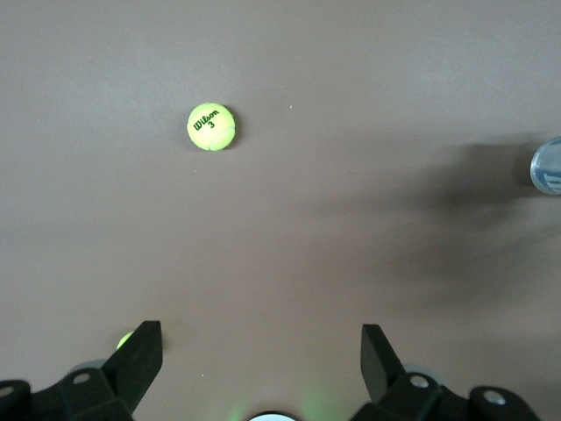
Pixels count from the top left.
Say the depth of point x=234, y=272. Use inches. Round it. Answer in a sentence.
Point x=234, y=272 has a depth from the camera of 24 inches.
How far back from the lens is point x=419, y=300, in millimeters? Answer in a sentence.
The distance between the lens and point x=419, y=300 is 622 millimeters.
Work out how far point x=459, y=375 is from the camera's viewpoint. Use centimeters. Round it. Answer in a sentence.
The distance from the camera to point x=459, y=375 is 67 centimeters.
